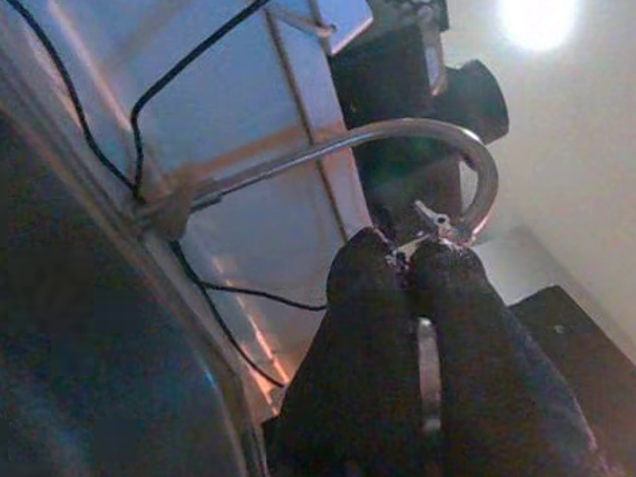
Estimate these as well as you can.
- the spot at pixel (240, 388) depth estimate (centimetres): 66.6
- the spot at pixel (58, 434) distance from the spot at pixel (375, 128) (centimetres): 42.9
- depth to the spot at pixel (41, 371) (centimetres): 53.5
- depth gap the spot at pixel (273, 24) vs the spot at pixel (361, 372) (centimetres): 40.6
